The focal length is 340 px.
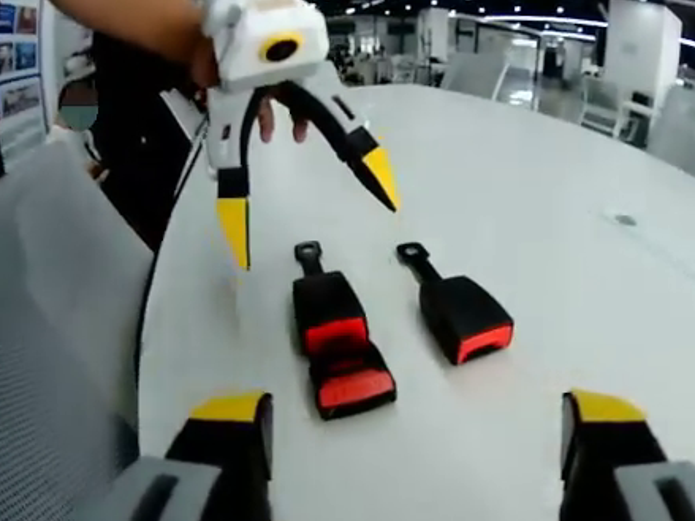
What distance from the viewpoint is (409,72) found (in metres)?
4.617

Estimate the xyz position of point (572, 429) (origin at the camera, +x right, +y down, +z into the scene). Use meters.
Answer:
(0.063, 0.052, 0.073)

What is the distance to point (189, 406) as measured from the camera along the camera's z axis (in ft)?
0.683

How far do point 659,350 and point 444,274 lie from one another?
0.728 feet

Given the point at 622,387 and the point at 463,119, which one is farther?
the point at 463,119

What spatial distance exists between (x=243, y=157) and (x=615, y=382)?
320 mm

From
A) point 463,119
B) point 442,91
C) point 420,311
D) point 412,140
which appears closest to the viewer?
point 420,311

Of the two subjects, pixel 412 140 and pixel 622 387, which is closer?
pixel 622 387

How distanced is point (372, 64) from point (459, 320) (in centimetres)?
586.8

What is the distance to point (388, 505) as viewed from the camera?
148 millimetres

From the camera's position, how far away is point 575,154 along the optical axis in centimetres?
60.7

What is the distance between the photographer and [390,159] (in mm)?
580

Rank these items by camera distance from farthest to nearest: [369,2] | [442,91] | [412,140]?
1. [369,2]
2. [442,91]
3. [412,140]

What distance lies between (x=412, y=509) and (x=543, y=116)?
48.81 inches

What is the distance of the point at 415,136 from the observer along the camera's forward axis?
700 millimetres

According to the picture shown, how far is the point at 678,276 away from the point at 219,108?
50.4cm

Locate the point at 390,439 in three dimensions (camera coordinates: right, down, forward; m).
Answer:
(0.022, 0.109, 0.182)

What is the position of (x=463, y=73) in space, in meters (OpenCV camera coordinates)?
(0.560, -0.961, 1.444)

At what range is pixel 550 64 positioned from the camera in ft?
13.994

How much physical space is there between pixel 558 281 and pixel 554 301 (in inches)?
1.33

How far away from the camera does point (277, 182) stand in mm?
525

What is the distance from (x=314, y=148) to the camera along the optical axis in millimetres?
664
